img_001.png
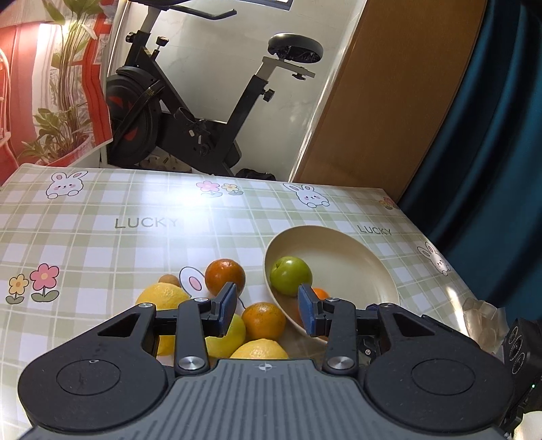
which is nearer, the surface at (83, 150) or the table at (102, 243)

the table at (102, 243)

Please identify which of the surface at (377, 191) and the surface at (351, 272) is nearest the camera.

the surface at (351, 272)

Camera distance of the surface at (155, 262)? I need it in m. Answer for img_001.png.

0.275 meters

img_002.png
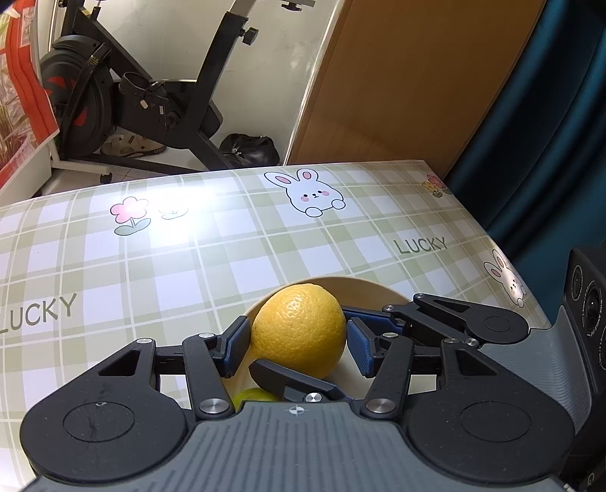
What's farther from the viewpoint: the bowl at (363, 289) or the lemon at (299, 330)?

the bowl

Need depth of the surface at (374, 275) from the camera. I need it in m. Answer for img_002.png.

0.269 meters

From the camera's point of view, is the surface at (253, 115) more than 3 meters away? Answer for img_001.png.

no

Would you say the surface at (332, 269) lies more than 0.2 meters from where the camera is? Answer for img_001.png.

yes

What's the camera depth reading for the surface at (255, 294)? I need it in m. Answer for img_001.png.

0.286 meters

